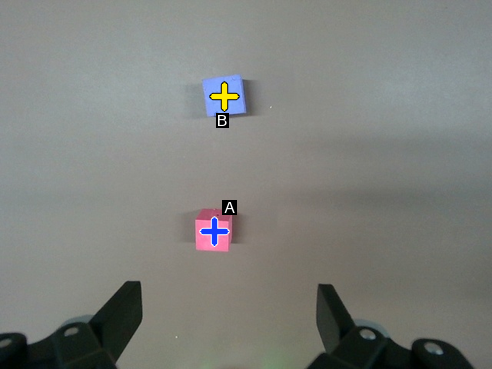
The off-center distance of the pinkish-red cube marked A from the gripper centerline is 0.05 m to the left.
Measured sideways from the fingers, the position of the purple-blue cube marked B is 0.03 m to the left.
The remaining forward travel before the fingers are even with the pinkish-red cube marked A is 0.36 m.
